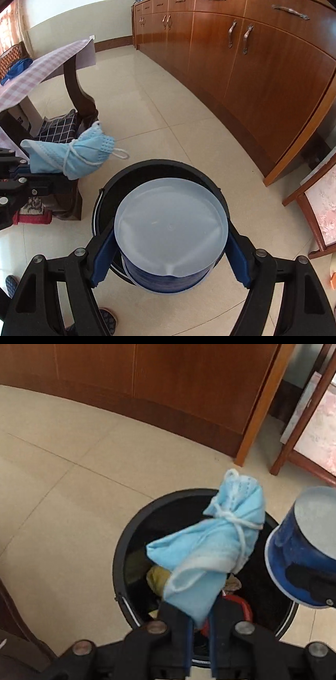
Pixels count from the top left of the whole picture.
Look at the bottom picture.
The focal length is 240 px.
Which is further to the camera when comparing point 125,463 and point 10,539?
point 125,463

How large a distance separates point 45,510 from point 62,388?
0.586 meters

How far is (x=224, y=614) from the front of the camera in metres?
0.081

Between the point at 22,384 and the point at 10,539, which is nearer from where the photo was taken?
the point at 10,539

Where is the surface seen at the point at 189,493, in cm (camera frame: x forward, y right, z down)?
(33.9, 3.0, -2.6)

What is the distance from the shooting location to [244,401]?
57.2cm

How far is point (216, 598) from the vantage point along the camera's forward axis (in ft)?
0.286

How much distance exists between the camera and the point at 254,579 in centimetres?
39.9

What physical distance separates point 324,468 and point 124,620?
72.3cm

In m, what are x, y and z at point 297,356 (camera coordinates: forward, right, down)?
(0.696, 0.489, -0.635)

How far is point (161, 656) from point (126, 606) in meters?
0.194

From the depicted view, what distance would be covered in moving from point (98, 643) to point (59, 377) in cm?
95.0

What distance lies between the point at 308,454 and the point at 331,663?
29.48 inches

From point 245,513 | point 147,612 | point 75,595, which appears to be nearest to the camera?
point 245,513

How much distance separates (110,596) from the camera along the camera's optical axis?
19.04 inches

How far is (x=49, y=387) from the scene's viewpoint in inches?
34.36

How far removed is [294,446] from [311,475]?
218mm

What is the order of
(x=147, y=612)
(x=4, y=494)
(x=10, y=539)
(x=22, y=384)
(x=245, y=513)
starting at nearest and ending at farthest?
(x=245, y=513) → (x=147, y=612) → (x=10, y=539) → (x=4, y=494) → (x=22, y=384)

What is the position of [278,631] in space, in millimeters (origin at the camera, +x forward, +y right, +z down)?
(232, 125, 141)

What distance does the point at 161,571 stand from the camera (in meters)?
0.425

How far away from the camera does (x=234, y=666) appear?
5.9 cm

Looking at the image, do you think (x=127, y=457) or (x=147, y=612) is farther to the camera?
(x=127, y=457)

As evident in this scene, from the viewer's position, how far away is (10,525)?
1.810 feet
